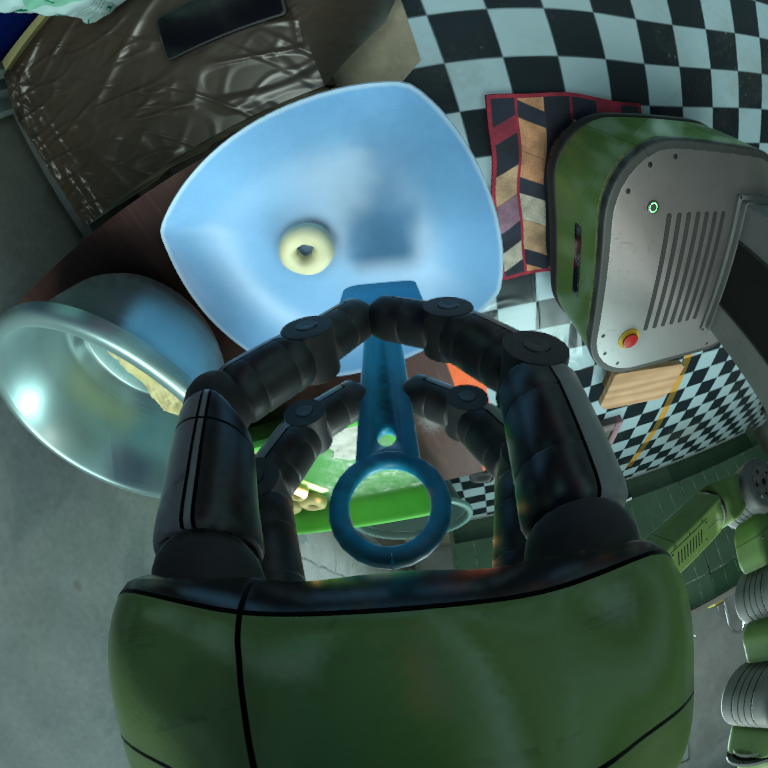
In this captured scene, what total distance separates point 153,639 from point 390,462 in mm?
87

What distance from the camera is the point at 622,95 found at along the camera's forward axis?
38.4cm

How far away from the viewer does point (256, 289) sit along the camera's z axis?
307 mm

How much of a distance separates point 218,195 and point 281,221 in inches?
2.29

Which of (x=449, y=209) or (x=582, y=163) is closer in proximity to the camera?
(x=449, y=209)

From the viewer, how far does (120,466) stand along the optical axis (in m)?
0.355

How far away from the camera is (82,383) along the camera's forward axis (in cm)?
33.3

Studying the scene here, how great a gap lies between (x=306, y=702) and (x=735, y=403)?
7.225ft

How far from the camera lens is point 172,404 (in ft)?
1.116

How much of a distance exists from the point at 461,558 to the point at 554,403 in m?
1.875

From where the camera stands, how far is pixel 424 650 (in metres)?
0.025

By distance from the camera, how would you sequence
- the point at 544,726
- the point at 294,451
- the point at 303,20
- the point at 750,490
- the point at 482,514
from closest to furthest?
the point at 544,726
the point at 294,451
the point at 303,20
the point at 750,490
the point at 482,514

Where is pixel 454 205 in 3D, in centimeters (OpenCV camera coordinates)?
(5.6, -14.1, 24.9)

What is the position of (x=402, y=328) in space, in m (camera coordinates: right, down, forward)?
(0.006, -0.017, 0.109)

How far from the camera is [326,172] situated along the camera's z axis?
0.233 m

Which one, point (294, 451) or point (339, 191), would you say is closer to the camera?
point (294, 451)

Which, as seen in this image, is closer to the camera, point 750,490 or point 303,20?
point 303,20

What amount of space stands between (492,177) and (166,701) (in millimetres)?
698

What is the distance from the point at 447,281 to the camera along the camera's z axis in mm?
306

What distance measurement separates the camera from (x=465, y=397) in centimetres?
12.6

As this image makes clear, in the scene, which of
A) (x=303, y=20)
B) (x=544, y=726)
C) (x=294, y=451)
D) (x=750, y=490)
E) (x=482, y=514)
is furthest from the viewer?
(x=482, y=514)

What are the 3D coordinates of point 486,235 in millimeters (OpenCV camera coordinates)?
(83, -120, 259)

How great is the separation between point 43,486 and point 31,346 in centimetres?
20.1
